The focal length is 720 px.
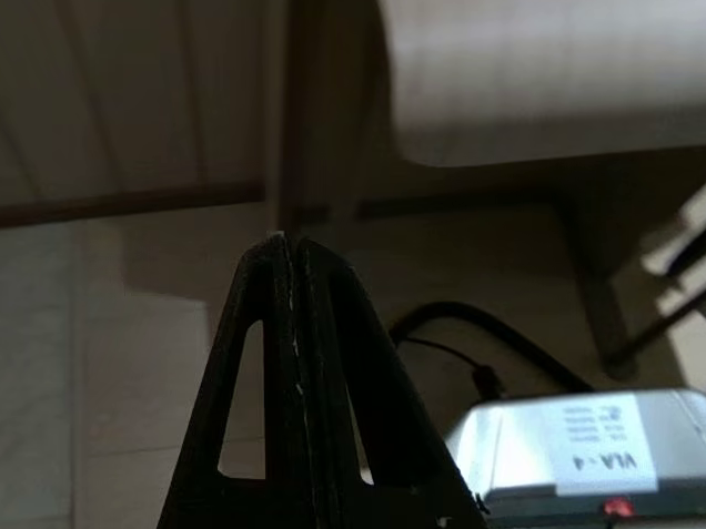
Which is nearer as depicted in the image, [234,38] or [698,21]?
[698,21]

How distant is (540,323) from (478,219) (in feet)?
0.628

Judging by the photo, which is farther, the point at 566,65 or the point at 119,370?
the point at 119,370

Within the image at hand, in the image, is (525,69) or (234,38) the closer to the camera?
(525,69)

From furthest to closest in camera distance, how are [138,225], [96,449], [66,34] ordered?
[138,225]
[96,449]
[66,34]

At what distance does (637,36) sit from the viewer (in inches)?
13.37

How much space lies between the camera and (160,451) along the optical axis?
3.323ft

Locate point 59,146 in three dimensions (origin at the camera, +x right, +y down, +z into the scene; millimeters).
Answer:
(-405, -163, 950)

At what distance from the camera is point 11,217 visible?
109.8cm

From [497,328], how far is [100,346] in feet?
1.984

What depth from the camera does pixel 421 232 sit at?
1198mm

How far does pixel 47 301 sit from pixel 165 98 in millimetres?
415

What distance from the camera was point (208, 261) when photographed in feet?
3.731

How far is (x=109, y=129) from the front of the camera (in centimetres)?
93.3

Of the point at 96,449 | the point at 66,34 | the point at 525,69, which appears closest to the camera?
the point at 525,69

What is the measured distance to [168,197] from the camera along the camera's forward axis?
3.691 feet

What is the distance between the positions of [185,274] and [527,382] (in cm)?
54.1

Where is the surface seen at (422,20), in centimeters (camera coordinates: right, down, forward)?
(2.9, -10.7, 33.1)

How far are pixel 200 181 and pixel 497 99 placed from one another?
0.819 meters

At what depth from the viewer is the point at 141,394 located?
1.047 meters

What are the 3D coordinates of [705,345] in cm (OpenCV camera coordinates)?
(50.9, 12.1, 115.8)

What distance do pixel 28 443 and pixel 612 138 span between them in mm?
935

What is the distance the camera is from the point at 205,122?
955 millimetres
